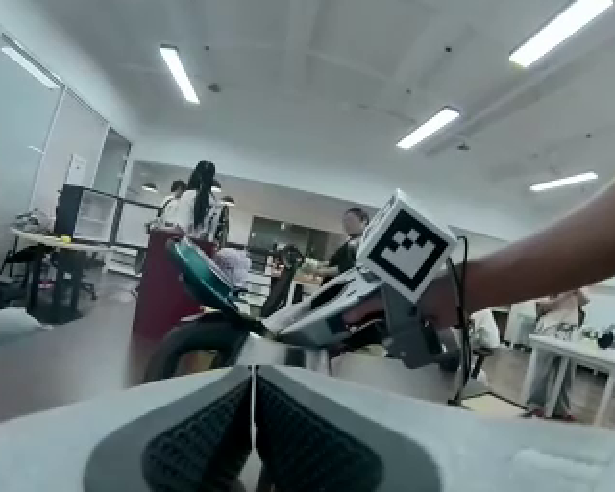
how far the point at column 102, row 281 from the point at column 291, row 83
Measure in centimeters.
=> ~411.0 cm
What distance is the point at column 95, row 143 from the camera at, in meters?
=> Looks like 3.116 m.
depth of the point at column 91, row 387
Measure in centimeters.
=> I'd estimate 37.1 cm.
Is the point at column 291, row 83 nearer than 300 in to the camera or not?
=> Yes.
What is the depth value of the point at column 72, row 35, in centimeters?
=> I'd estimate 202.7 cm.
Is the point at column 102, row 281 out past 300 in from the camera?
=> No.
